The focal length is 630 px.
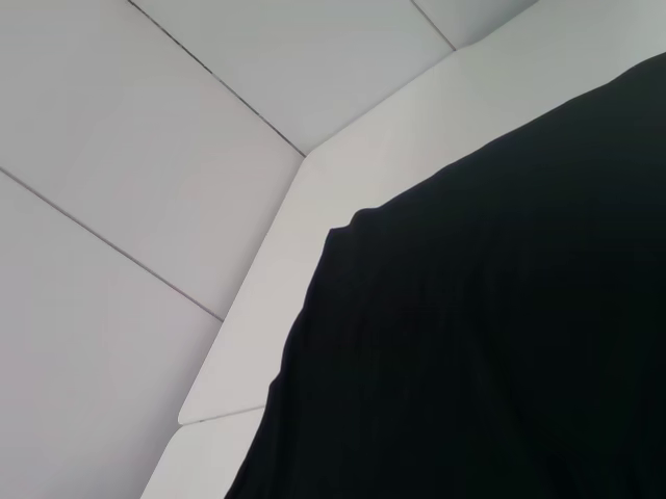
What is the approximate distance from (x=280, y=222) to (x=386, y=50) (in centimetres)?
35.4

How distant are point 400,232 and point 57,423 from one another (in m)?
0.54

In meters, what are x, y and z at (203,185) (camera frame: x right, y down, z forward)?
(-0.244, -0.118, 1.130)

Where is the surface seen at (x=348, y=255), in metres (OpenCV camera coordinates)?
(0.011, 0.005, 0.825)

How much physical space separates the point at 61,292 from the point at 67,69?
36.3 cm

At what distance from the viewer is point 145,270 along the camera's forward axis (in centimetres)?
101.9

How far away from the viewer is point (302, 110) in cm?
120.8

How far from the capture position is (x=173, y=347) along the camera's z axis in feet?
3.34

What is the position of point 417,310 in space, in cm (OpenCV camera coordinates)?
(7.7, 5.8, 61.9)

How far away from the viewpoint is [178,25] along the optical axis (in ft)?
3.67

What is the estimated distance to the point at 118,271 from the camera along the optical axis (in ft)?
3.24

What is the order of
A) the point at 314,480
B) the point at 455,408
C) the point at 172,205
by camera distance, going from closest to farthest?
the point at 455,408
the point at 314,480
the point at 172,205

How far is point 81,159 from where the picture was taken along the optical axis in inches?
39.13

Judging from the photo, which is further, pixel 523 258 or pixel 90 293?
pixel 90 293

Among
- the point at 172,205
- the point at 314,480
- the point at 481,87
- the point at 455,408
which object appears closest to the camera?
the point at 455,408

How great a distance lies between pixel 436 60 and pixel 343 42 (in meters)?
0.16

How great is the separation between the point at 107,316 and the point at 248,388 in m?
0.28

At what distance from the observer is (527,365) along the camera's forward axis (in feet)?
1.52

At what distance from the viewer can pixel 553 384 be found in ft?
1.43

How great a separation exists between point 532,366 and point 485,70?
53.4 centimetres

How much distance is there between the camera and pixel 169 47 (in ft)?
3.76

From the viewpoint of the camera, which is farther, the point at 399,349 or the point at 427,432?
the point at 399,349

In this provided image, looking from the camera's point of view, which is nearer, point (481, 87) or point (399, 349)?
point (399, 349)
